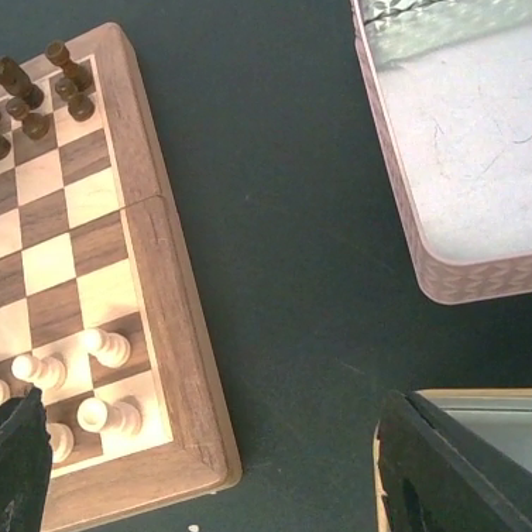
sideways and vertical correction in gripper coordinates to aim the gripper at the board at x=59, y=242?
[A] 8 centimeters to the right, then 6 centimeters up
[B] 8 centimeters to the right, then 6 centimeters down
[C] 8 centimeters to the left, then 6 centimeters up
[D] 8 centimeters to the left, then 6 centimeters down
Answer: [D]
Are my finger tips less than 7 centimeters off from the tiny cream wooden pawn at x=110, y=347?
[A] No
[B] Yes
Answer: [A]
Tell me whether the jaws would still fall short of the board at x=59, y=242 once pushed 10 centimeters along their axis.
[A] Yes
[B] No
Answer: [A]
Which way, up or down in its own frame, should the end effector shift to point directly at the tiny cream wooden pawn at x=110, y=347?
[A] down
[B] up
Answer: [A]
